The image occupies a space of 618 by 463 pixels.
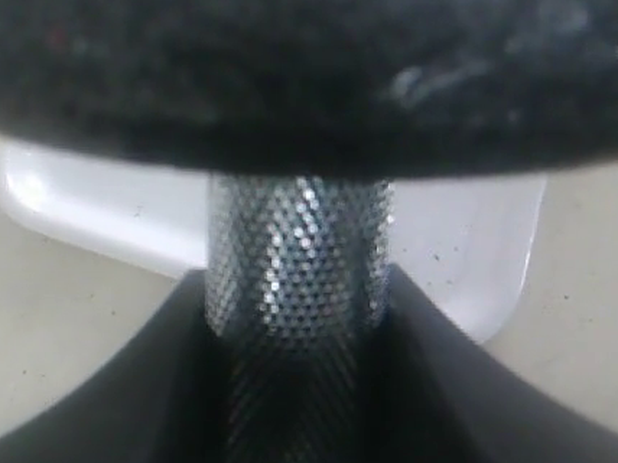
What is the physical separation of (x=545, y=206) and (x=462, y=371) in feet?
0.594

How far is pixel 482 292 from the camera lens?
24.4 centimetres

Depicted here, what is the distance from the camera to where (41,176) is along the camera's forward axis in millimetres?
273

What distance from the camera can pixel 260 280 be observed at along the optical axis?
92mm

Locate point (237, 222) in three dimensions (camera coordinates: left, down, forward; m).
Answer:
(0.009, -0.001, 0.092)

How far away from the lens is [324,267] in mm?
92

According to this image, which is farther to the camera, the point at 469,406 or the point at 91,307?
the point at 91,307

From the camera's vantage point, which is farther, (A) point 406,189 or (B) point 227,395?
(A) point 406,189

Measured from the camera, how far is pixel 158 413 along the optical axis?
7.3cm

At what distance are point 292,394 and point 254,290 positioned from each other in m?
0.015

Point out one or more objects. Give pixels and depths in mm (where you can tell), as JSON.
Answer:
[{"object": "bar", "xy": [295, 264], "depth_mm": 91}, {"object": "disc", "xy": [301, 61]}]

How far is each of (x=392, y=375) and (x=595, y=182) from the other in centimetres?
18.5

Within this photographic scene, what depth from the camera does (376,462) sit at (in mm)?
104

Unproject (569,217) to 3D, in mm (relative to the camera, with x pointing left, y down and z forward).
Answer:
(-90, -5, 250)

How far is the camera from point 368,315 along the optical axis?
3.86 inches

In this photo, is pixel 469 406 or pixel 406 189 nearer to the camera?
pixel 469 406

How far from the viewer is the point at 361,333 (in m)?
0.098

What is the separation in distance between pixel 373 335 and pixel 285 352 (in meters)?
0.013
